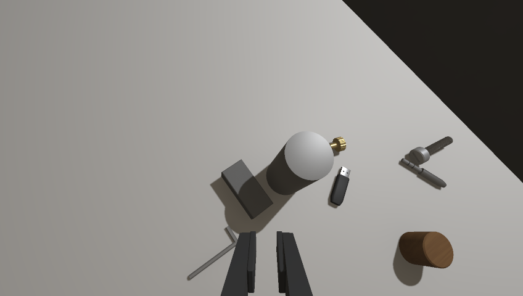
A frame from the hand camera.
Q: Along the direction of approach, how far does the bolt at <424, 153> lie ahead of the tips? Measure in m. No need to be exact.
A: Roughly 0.22 metres
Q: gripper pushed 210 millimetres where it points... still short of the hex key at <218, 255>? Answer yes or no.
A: No
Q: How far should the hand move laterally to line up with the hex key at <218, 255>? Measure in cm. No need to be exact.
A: Left: 5 centimetres
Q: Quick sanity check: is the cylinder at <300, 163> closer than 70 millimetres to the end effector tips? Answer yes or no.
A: No
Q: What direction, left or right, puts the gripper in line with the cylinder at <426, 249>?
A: Right
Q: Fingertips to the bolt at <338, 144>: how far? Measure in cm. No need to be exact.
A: Roughly 24 centimetres
